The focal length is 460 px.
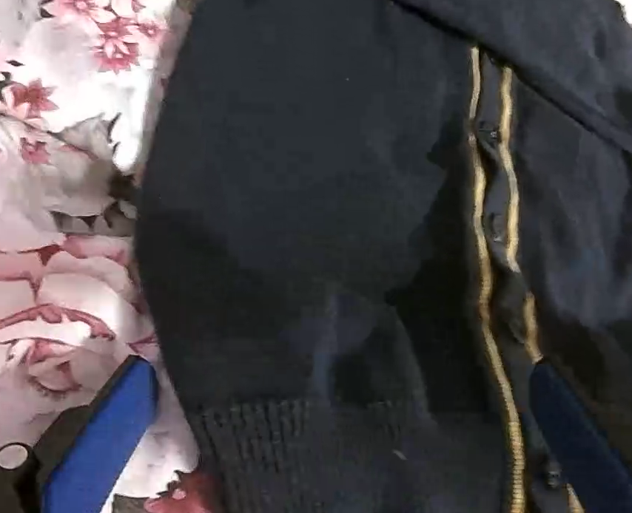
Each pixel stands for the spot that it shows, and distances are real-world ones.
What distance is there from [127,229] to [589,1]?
37.8 cm

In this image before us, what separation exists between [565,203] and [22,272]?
27.7 centimetres

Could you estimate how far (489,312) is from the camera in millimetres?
190

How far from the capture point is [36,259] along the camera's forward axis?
0.328 ft

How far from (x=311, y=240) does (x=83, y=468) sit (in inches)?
4.80

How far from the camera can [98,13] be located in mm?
141

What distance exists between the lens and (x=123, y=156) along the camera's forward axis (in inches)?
5.72

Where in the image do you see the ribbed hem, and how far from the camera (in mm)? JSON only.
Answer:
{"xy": [349, 483], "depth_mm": 117}

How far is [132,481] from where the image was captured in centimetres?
9.4

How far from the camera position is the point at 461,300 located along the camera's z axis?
0.191 m

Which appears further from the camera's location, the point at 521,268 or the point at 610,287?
the point at 610,287

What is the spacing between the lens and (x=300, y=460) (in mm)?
114

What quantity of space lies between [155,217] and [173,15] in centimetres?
8.9

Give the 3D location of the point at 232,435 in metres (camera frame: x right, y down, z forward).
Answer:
(-0.022, 0.046, 0.110)

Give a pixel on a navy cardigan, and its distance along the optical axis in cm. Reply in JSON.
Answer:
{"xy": [320, 209], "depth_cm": 18.1}

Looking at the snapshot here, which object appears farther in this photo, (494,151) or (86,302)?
(494,151)

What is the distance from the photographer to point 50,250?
0.342ft

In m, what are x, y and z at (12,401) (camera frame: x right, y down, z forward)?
(-0.069, 0.033, 0.083)

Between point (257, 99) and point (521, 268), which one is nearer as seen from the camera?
point (257, 99)
